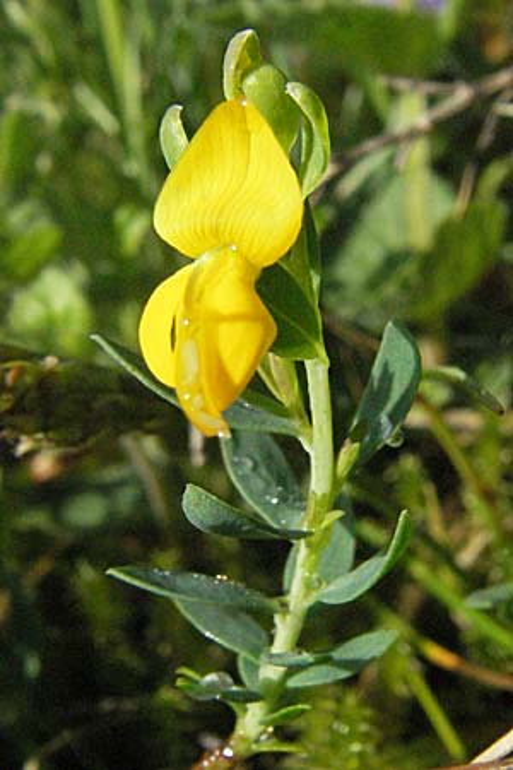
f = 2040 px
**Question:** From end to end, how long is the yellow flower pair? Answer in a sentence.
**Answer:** A ruler laid along the yellow flower pair would read about 20 mm.

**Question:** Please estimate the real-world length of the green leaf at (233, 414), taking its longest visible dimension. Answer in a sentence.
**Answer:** The longest visible dimension of the green leaf at (233, 414) is 16 mm.

